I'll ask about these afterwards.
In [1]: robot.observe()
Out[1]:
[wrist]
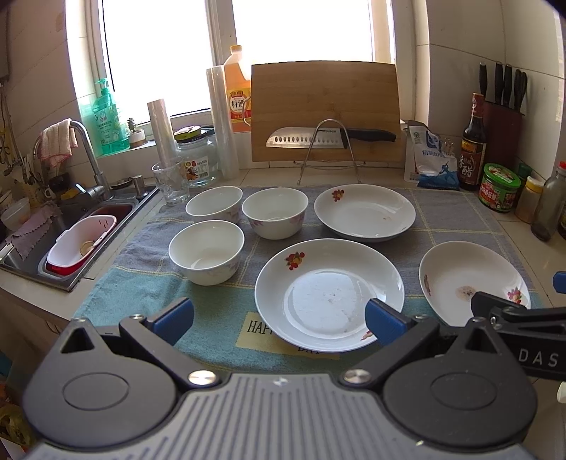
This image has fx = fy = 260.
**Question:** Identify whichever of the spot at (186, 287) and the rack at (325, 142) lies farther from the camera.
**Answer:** rack at (325, 142)

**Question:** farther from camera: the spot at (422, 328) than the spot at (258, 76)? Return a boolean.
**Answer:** false

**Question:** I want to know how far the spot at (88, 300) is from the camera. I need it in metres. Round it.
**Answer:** 0.35

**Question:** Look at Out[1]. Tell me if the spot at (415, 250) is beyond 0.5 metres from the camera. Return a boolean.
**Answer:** false

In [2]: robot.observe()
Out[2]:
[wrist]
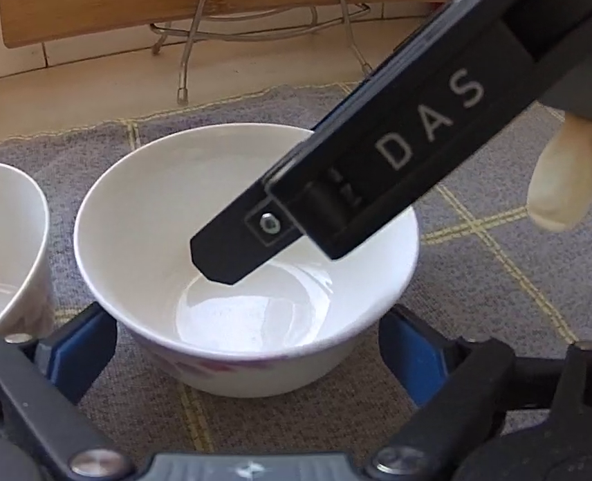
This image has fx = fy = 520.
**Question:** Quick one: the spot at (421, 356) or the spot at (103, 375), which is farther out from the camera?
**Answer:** spot at (103, 375)

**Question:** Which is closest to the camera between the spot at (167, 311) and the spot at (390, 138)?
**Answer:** spot at (390, 138)

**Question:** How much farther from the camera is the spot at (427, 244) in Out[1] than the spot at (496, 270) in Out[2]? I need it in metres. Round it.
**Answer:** 0.17

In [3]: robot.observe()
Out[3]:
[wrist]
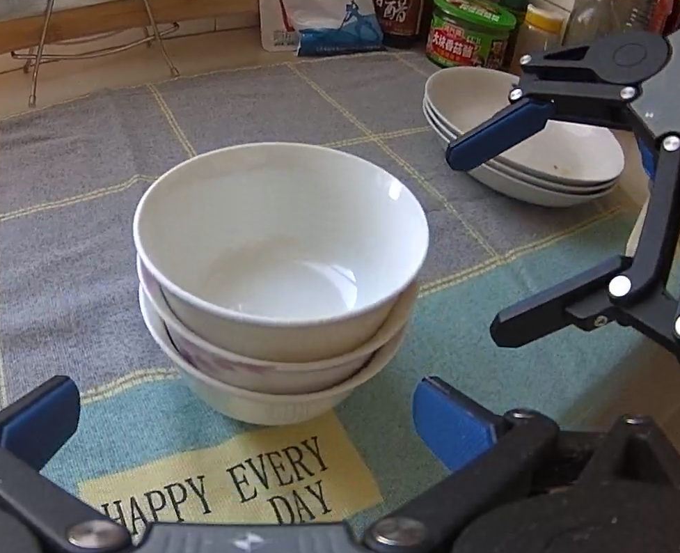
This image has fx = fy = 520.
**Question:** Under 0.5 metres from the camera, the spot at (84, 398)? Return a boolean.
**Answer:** true

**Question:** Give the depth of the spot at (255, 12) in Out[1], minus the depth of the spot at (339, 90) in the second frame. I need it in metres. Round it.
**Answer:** 0.21

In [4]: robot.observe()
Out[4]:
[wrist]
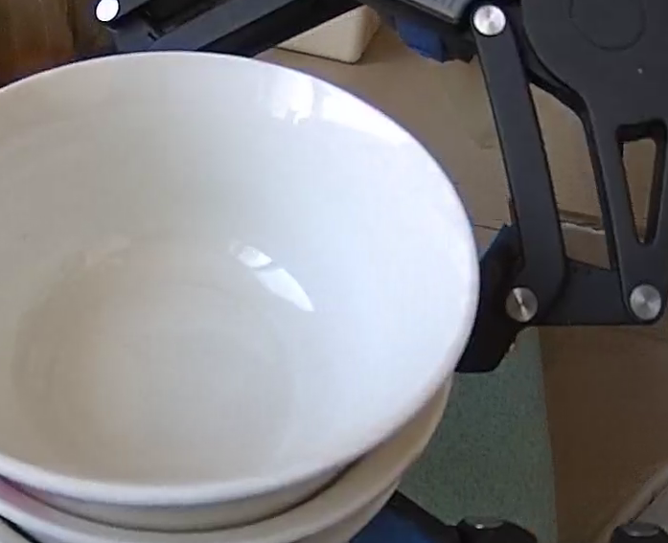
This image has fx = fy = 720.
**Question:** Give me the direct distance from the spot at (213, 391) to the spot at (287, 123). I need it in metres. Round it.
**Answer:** 0.06

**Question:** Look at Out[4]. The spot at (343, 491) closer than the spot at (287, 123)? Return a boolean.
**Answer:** true

